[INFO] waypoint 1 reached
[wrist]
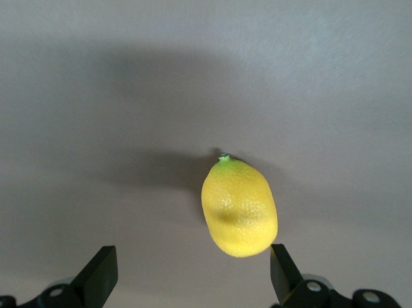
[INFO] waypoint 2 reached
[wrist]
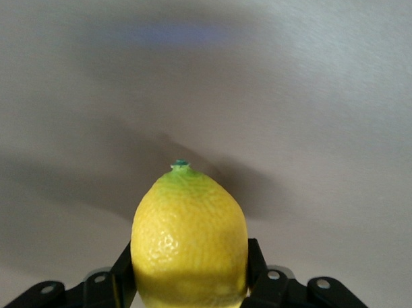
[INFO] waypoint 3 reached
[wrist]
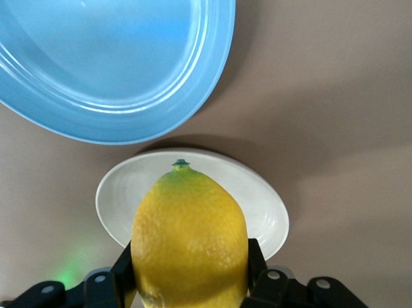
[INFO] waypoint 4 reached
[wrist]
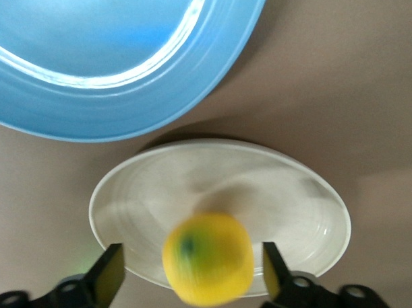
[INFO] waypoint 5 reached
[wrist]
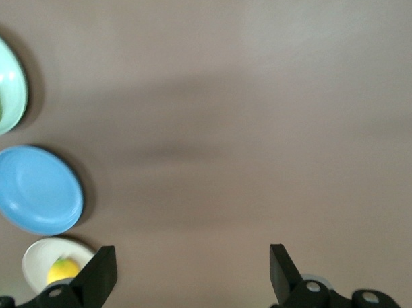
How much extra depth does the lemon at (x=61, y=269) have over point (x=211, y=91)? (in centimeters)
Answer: 13.1
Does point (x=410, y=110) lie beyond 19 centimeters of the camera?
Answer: Yes
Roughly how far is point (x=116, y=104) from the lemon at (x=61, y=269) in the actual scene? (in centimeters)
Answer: 38.3
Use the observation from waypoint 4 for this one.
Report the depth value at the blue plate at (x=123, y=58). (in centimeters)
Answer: 12.9
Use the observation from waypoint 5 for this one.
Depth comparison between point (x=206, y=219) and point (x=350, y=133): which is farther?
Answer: point (x=206, y=219)
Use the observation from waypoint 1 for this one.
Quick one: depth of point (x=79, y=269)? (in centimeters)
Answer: 30.1
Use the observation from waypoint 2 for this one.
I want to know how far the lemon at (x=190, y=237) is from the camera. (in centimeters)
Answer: 10.7
